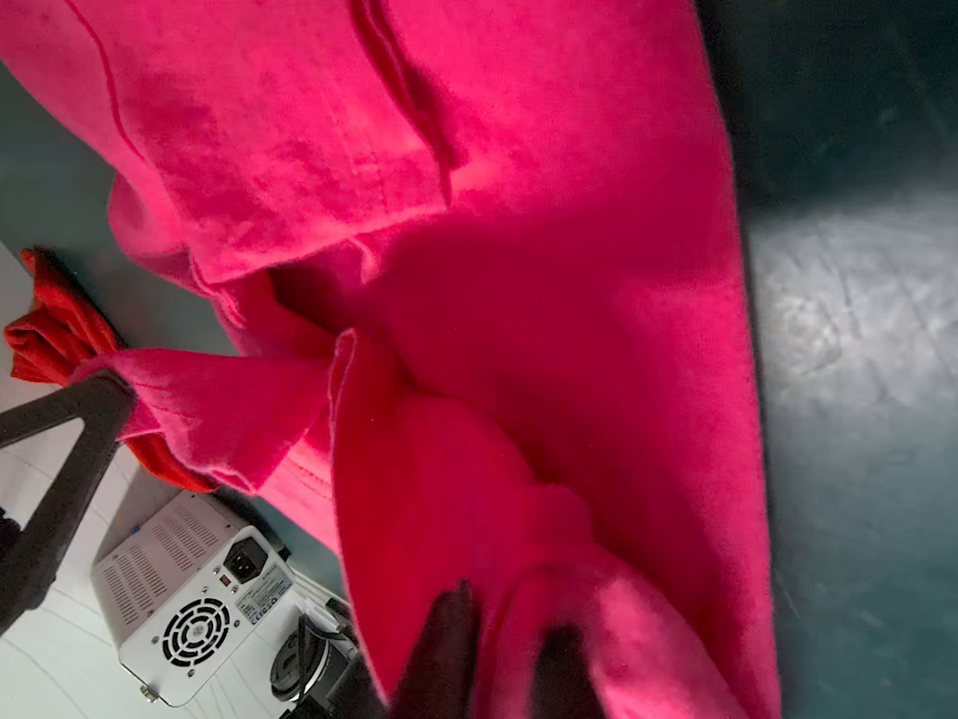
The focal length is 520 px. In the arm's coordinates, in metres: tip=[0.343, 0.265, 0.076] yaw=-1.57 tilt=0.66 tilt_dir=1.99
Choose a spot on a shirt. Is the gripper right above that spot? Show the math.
Shirt: at (368, 74)
Going straight down, the gripper lands at: (602, 433)
Error right in the image: about -0.057 m
Error up in the image: about 0.069 m
Image right, in the arm's axes = (cos(yaw), sin(yaw)) = (cos(-1.57), sin(-1.57)) = (0.001, -1.000)
Image up, in the arm's axes = (-sin(yaw), cos(yaw)) = (1.000, 0.001)
Move = error right * image right + error up * image up = -0.057 * (0.001, -1.000) + 0.069 * (1.000, 0.001) = (0.069, 0.057) m
Goal = tip + move = (0.343, 0.265) + (0.069, 0.057) = (0.412, 0.322) m
Distance to move = sqrt(0.069^2 + 0.057^2) = 0.089 m
Lined up (within 0.02 m)? 0.089 >= 0.02, so no
